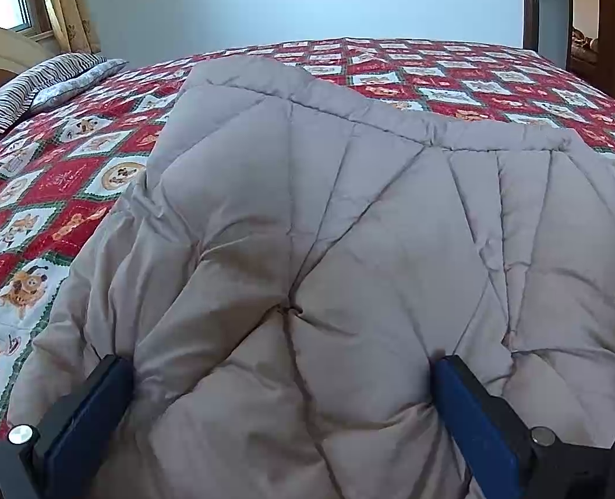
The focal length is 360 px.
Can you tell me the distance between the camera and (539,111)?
407 millimetres

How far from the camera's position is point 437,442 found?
86 mm

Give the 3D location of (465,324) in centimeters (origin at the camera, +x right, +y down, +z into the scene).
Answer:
(5.1, 2.4, 10.6)

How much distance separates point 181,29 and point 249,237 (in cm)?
220.1

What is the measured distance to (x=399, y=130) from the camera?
146 mm

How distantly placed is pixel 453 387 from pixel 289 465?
0.158 ft

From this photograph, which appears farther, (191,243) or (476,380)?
(191,243)

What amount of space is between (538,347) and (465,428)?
1.71 inches

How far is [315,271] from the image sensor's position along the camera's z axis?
0.116m

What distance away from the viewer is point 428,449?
84 millimetres

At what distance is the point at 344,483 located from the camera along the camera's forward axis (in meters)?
0.078

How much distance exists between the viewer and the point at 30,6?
40.72 inches

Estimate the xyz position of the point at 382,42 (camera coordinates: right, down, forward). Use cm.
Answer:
(23.7, -62.1, 93.6)

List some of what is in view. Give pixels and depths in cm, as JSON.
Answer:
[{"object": "large beige quilted padded coat", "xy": [364, 261], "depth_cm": 11.6}, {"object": "striped pillow", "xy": [14, 95], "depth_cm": 76.1}]

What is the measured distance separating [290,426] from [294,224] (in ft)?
0.217

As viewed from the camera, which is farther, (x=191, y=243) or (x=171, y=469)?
(x=191, y=243)

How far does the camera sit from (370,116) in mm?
146

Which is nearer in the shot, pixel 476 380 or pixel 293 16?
pixel 476 380
